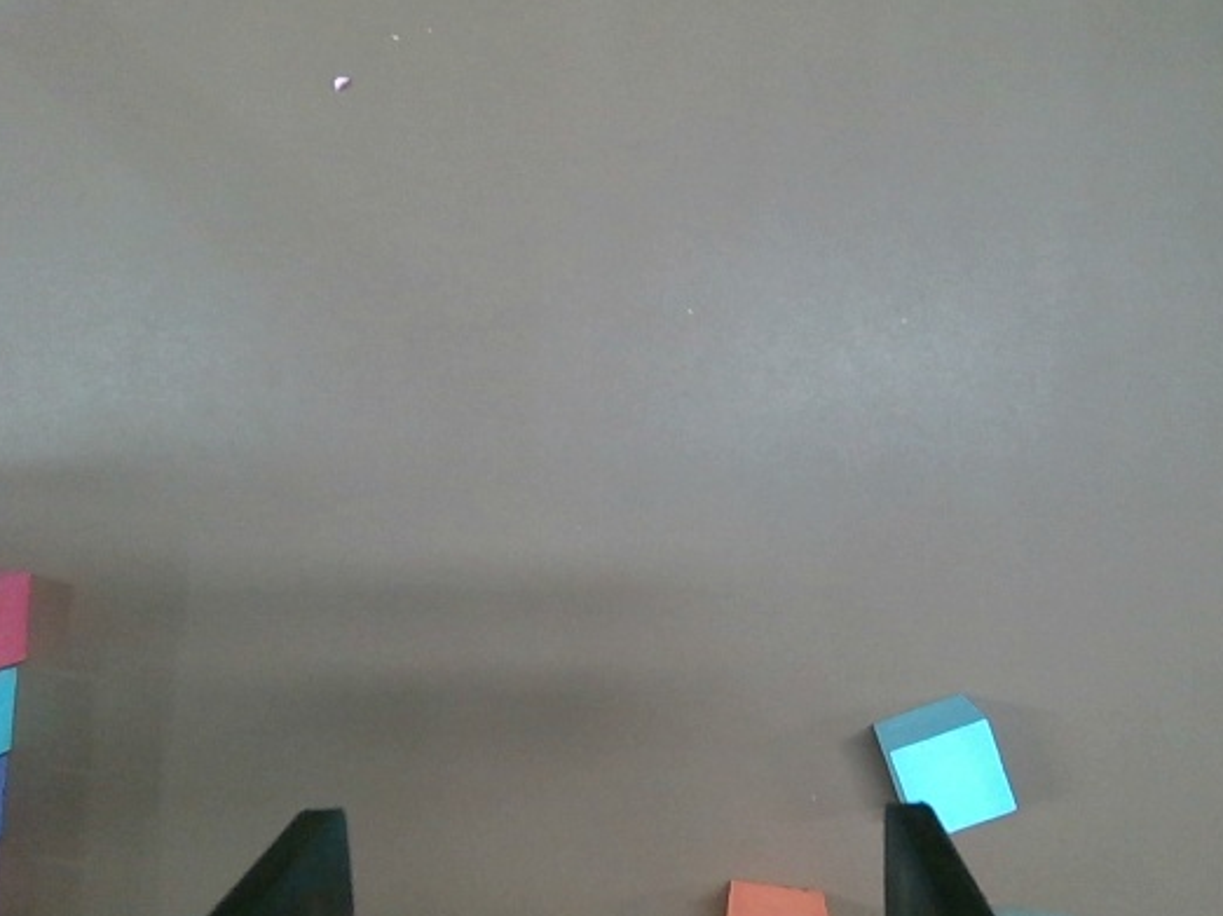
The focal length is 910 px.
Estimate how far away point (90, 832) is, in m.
0.614
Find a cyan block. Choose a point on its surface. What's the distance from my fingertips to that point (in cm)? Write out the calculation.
Where the fingertips would meet: pixel (620, 816), depth ≈ 16.4 cm
Cyan block: pixel (938, 746), depth ≈ 53.6 cm
Forward = object depth − fingertip depth = 53.6 − 16.4 = 37.2 cm
Right of the fingertips ≈ 16.3 cm
Down from the fingertips ≈ 9.4 cm
Straight-line distance = √(forward² + right² + down²) = √(37.2² + 16.3² + 9.4²) = 41.7 cm
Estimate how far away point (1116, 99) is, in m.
0.570
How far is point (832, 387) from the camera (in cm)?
58.4
